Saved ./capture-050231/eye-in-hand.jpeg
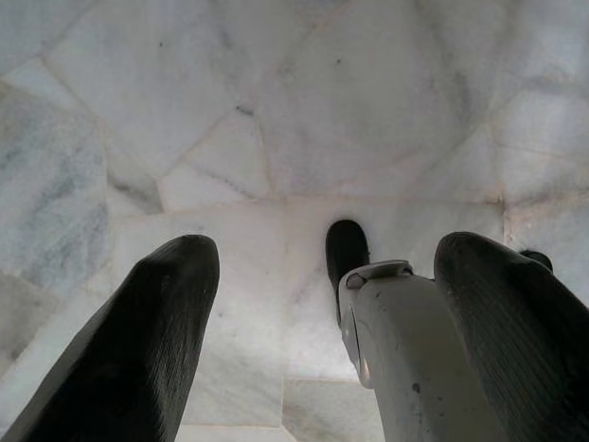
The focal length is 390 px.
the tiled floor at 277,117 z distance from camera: 66.1 centimeters
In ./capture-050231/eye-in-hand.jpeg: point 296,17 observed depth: 65.2 centimeters
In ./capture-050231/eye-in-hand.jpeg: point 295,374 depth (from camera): 67.3 centimeters
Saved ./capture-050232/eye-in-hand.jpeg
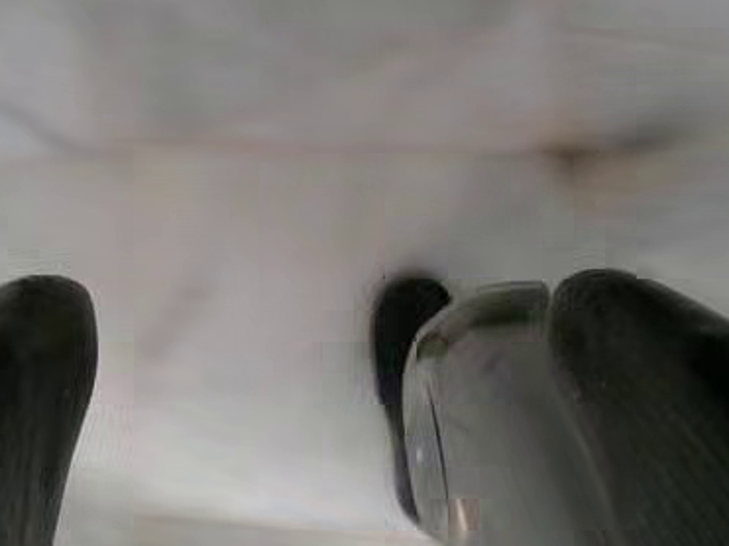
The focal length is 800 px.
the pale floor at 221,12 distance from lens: 70.9 centimeters
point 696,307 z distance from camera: 8.9 centimeters
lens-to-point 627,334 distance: 8.6 centimeters
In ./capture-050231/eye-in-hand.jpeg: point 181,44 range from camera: 67.3 centimeters
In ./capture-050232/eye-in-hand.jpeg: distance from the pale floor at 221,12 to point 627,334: 68.7 centimeters
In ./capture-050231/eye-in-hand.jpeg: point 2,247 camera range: 71.6 centimeters
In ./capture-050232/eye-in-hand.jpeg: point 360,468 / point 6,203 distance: 40.2 centimeters
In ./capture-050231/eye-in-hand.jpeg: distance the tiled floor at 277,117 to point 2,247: 56.8 centimeters
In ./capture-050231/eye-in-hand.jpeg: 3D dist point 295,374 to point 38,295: 49.9 centimeters
